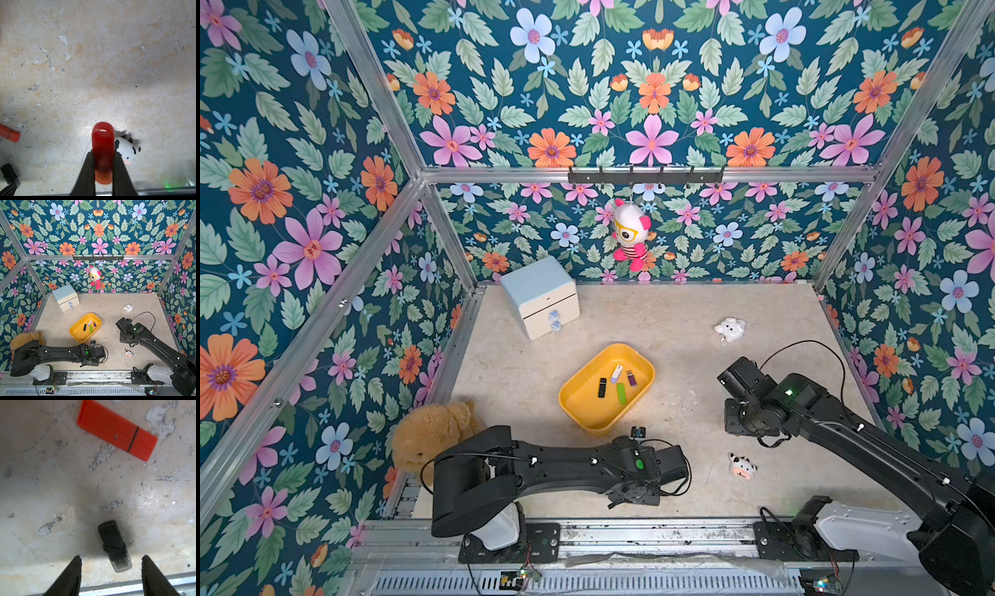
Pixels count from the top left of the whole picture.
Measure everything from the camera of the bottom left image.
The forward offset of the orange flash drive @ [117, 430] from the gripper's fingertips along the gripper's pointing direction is 0.023 metres.
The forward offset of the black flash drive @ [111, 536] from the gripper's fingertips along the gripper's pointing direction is 0.014 metres.
